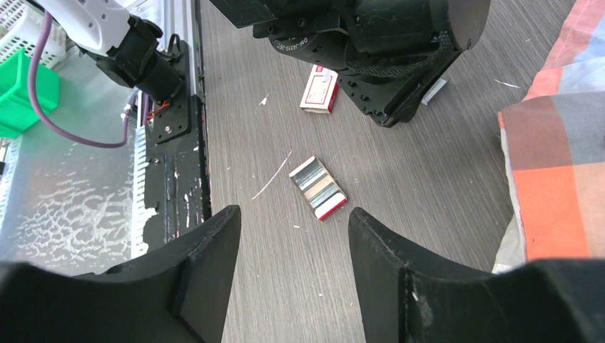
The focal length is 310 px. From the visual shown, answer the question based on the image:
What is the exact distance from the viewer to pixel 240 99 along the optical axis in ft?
1.520

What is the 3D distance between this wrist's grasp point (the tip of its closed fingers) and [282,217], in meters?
0.222

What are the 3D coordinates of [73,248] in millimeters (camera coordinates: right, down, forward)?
(-362, 117, 490)

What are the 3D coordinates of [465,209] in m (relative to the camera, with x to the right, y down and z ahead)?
(0.161, 0.032, 0.296)

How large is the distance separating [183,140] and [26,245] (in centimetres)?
36.0

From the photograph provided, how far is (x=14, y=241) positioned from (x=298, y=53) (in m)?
0.665

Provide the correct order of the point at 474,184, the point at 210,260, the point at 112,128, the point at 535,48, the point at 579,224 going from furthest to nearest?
the point at 112,128, the point at 535,48, the point at 474,184, the point at 579,224, the point at 210,260

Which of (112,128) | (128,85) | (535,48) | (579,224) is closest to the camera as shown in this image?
(579,224)

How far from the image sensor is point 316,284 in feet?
1.072

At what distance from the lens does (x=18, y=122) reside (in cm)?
65.7

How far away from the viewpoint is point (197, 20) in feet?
1.912

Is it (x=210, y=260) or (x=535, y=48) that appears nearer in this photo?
(x=210, y=260)

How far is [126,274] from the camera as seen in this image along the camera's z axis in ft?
0.220

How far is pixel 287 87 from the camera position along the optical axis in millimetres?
435

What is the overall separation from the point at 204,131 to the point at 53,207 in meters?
0.327

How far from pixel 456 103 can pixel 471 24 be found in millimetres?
215

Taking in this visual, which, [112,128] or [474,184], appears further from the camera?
[112,128]

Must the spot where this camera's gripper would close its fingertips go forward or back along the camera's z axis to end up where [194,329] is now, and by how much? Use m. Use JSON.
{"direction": "back", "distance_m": 0.065}

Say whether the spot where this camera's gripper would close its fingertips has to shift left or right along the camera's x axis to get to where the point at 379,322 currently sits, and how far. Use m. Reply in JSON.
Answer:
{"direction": "right", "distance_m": 0.027}

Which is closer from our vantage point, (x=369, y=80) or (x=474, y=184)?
(x=369, y=80)

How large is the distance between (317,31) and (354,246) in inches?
4.70

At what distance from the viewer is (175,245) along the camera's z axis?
0.095 metres

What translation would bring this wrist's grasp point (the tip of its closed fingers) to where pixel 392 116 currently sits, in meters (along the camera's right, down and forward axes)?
(0.083, -0.068, 0.115)

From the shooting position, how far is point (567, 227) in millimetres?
208

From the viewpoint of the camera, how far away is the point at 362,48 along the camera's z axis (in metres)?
0.171

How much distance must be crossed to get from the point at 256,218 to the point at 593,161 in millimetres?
314

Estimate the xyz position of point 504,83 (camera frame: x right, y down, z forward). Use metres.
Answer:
(0.216, -0.096, 0.321)
